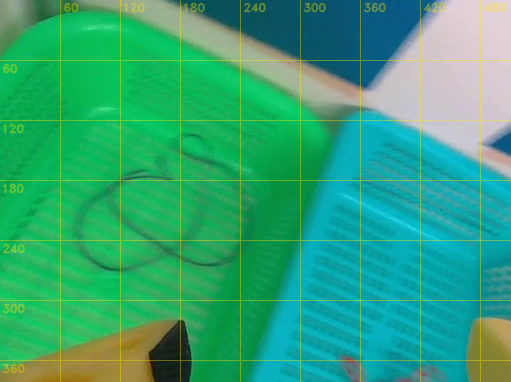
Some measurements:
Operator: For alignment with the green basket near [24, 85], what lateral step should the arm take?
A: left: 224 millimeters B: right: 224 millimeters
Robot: A: left: 224 millimeters
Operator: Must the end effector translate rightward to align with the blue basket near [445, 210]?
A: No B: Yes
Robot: B: Yes
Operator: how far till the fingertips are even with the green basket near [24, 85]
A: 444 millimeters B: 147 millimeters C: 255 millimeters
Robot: C: 255 millimeters
